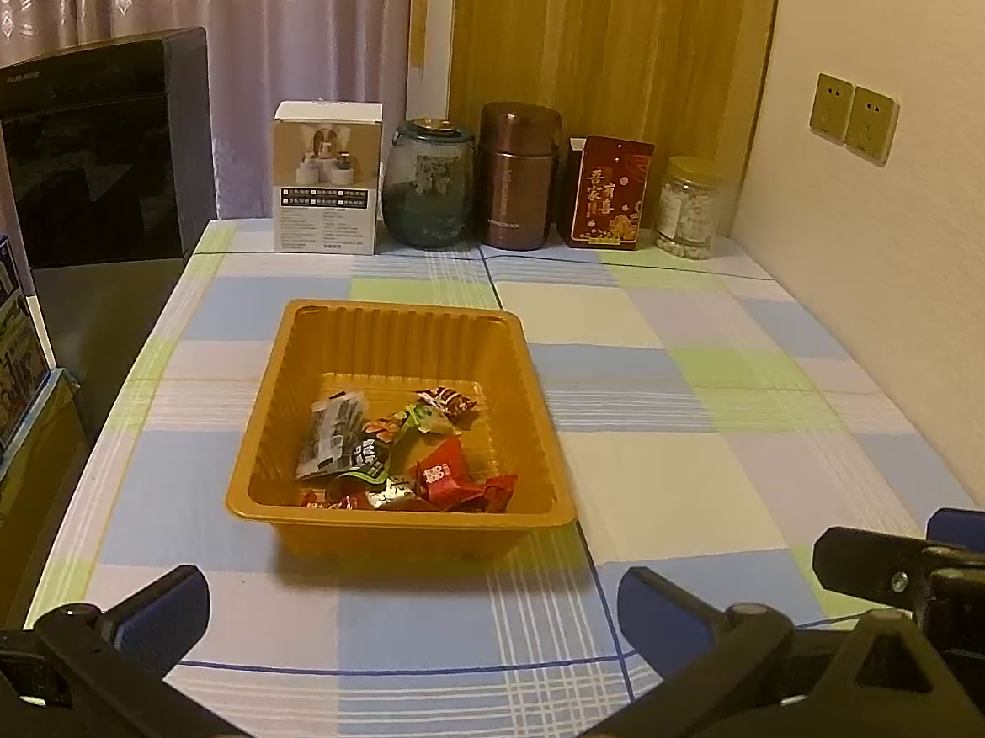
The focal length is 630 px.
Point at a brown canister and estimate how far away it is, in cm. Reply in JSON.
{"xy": [517, 142], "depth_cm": 76.5}
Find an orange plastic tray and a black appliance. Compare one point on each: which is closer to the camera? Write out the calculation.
Orange plastic tray: pixel (386, 351), depth ~ 58.4 cm
Black appliance: pixel (105, 127), depth ~ 82.7 cm
Depths: 58.4 < 82.7
Answer: orange plastic tray
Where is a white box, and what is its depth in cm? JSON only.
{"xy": [326, 146], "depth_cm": 71.3}
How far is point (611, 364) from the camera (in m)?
0.63
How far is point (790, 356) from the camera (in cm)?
67.1
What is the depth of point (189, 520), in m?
0.44
